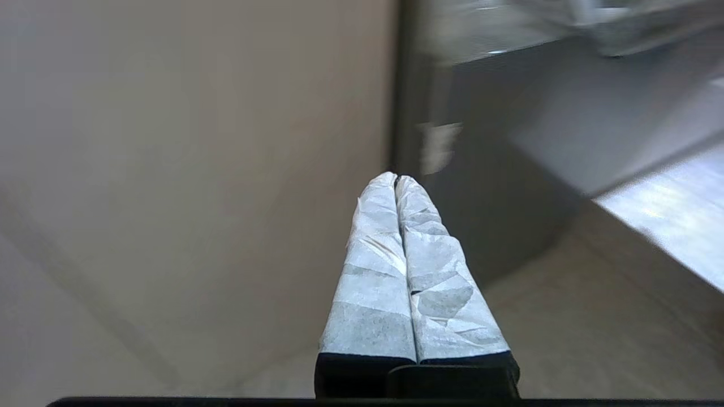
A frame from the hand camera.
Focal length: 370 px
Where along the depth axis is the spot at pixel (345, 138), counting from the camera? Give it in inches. It's roughly 24.2 inches from the lens.
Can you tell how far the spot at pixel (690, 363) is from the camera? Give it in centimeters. It's 97.2 centimeters away.
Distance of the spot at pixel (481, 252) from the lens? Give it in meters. Roughly 0.965 meters from the viewpoint.
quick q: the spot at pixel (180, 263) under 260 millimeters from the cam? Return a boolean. false
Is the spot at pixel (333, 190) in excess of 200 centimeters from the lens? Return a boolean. false
